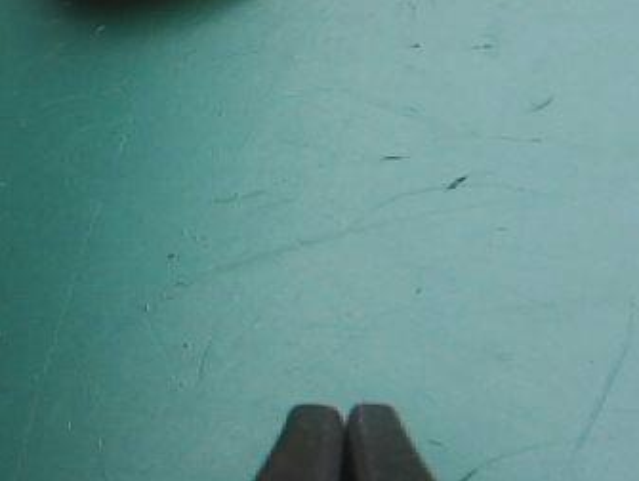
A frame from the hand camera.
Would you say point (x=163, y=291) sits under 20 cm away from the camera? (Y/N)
N.

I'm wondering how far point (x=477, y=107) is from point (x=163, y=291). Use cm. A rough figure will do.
About 10 cm.

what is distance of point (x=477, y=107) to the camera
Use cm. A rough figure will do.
26 cm or so.

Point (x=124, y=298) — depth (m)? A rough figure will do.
The depth is 0.25 m.

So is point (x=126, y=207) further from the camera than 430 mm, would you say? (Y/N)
N.

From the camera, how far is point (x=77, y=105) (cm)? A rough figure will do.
The depth is 26 cm.

